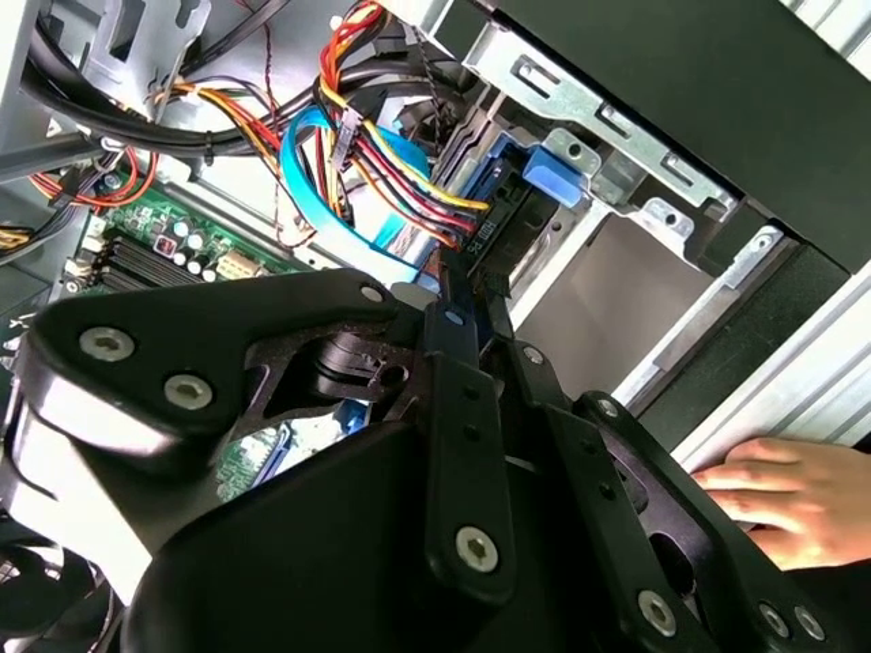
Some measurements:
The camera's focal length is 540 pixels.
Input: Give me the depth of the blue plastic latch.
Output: 14.7 centimeters
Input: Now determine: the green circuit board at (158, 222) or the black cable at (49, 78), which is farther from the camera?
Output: the green circuit board
